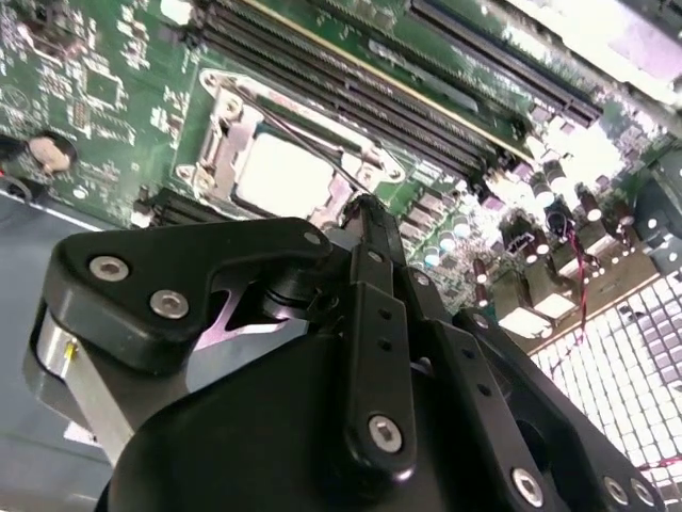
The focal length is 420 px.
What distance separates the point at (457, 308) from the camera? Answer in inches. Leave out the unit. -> 10.8
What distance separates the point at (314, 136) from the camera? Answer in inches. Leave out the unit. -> 7.6
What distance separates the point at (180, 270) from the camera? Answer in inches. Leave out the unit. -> 3.2
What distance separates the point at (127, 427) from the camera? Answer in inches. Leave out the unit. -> 2.5
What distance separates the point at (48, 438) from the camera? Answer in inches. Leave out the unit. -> 7.2
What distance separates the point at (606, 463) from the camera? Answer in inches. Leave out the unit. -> 3.4
